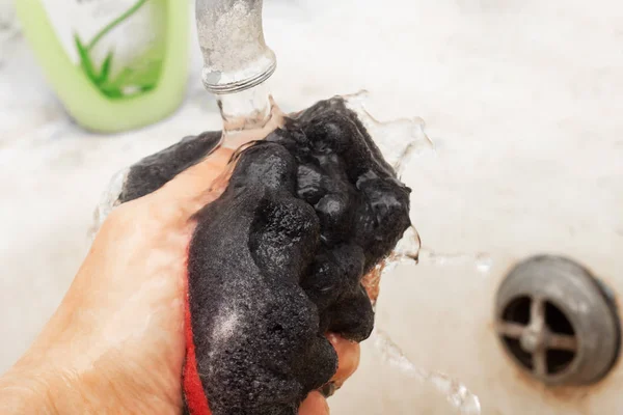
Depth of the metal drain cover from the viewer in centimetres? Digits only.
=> 37.5
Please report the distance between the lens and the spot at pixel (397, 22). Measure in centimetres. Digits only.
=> 45.2
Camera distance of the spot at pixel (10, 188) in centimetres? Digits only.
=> 39.1
